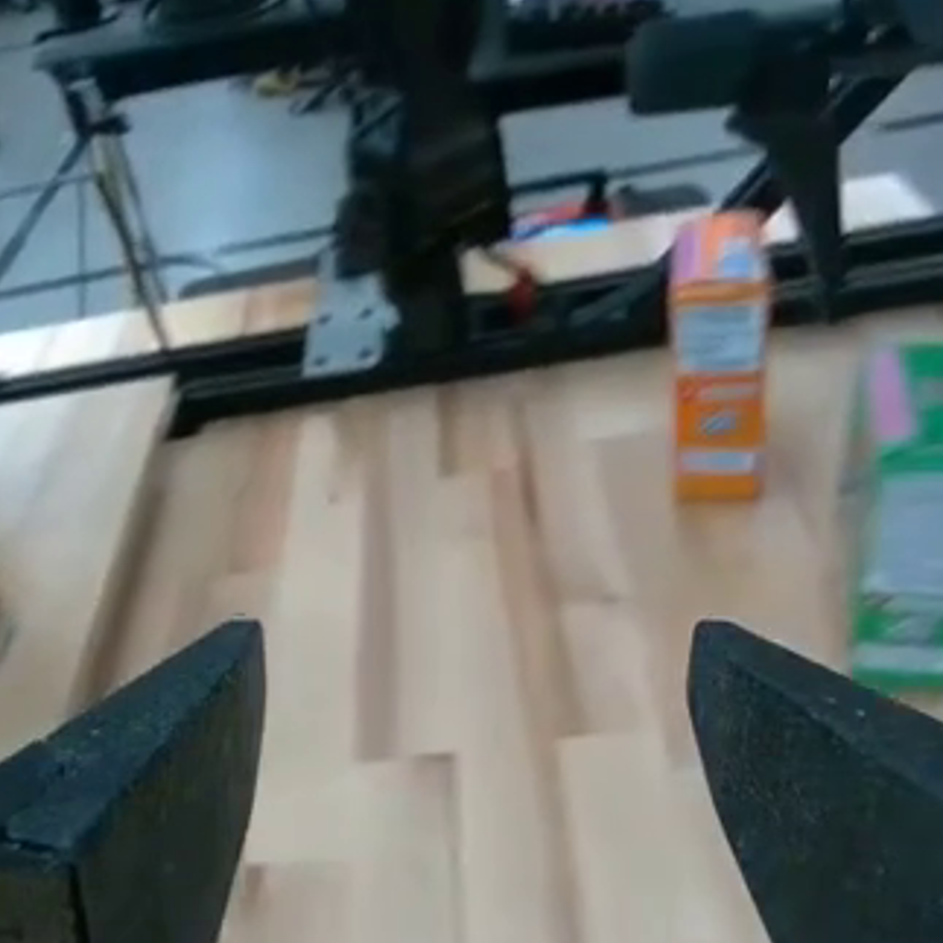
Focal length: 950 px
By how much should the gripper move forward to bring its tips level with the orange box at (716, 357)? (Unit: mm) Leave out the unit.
332

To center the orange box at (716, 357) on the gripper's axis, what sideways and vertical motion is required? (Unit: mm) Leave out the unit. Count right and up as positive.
(136, -33)

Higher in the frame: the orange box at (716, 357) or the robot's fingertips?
the orange box at (716, 357)

